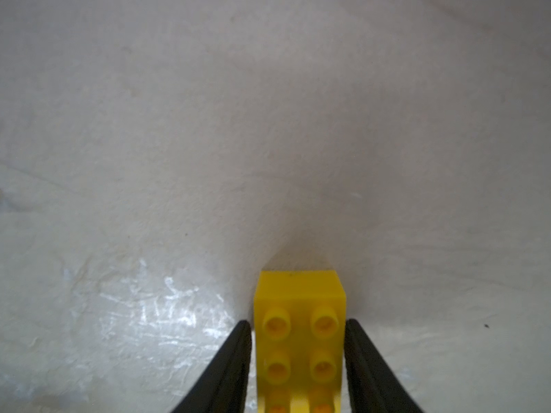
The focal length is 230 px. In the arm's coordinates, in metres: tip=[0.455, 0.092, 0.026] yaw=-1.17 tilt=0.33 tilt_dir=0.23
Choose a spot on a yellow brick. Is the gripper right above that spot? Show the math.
Yellow brick: at (300, 291)
Going straight down, the gripper lands at: (298, 336)
Offset right in the image ≈ 0.000 m
Offset up in the image ≈ 0.023 m
Image right, in the arm's axes = (cos(yaw), sin(yaw)) = (cos(-1.17), sin(-1.17)) = (0.390, -0.921)
Image up, in the arm's axes = (-sin(yaw), cos(yaw)) = (0.921, 0.390)
Move = offset right · image right + offset up · image up = 0.000 · (0.390, -0.921) + 0.023 · (0.921, 0.390) = (0.021, 0.009) m
Target = tip + move = (0.455, 0.092) + (0.021, 0.009) = (0.476, 0.101) m
Length of the move = √(0.021² + 0.009²) = 0.023 m
Lined up (within 0.02 m)? 0.023 ≥ 0.02, so no
